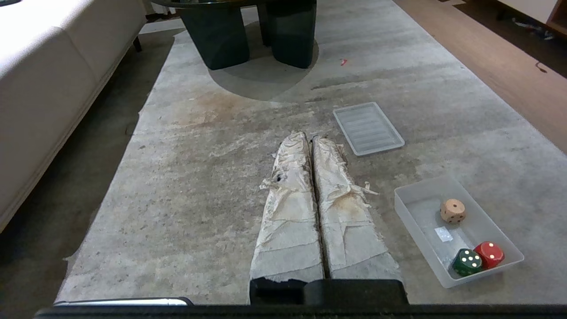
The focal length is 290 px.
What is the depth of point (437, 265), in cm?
67.0
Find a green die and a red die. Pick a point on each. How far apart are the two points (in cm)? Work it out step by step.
Green die: pixel (467, 261), depth ≈ 64.9 cm
Red die: pixel (489, 254), depth ≈ 65.5 cm
Difference across the image ≈ 5.7 cm
Depth difference = 65.5 − 64.9 = 0.6 cm
Total distance = √(difference across the image² + depth difference²) = √(5.7² + 0.6²) = 5.7 cm
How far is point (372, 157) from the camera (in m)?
0.972
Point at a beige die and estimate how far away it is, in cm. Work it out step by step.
Position in the image: (452, 211)
Edges: (453, 198), (453, 223)
Size in the image = 223 − 198 = 25 px
Actual size ≈ 6.6 cm
Depth = focal length × actual size ÷ size in the image = 290 × 6.6 ÷ 25 = 76.6 cm
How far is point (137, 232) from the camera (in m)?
0.878
